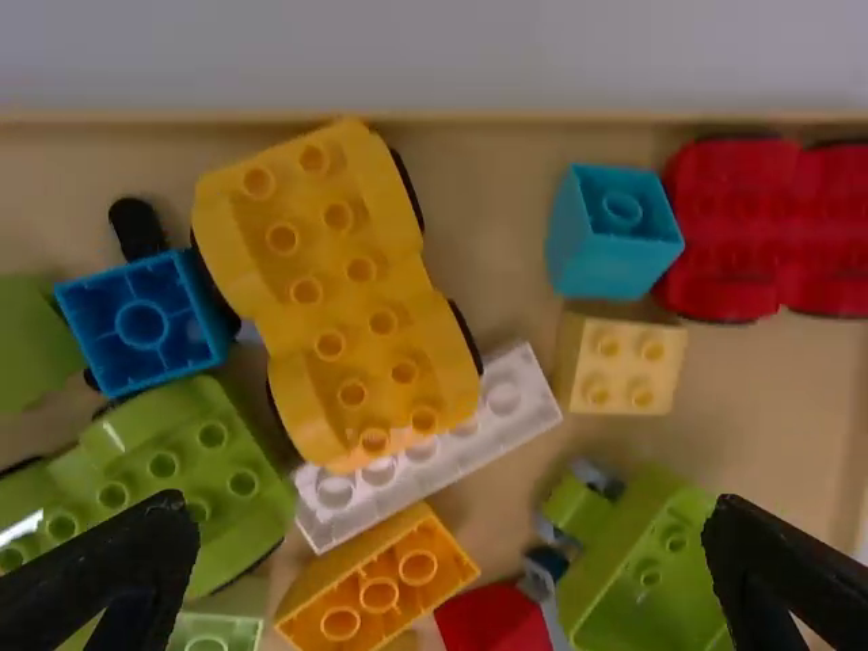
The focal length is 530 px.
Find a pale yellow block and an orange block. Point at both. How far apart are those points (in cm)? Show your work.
Pale yellow block: at (621, 364), depth ≈ 18.2 cm
Orange block: at (376, 581), depth ≈ 17.8 cm
Offset in the image plane ≈ 11.1 cm
Depth offset = 18.2 - 17.8 = 0.4 cm
Straight-line distance = √(offset in the image plane² + depth offset²) = √(11.1² + 0.4²) = 11.1 cm
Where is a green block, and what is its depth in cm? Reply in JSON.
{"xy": [651, 563], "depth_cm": 20.1}
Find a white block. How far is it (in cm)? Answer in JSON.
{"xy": [522, 392], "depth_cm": 18.2}
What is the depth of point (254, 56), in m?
0.157
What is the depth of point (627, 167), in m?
0.186
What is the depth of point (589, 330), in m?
0.177
